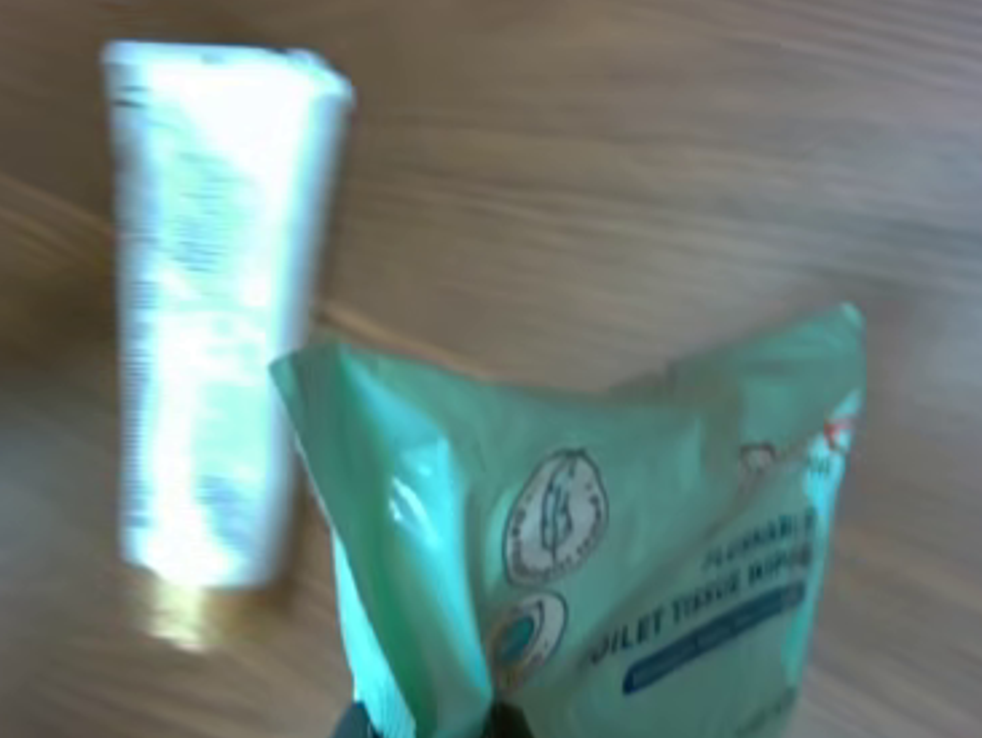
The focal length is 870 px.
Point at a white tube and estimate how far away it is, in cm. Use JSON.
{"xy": [232, 114], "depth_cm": 31.0}
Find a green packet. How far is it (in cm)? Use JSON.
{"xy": [637, 640], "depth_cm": 13.2}
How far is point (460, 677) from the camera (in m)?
0.088
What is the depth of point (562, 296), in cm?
28.8
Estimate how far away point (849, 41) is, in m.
0.245
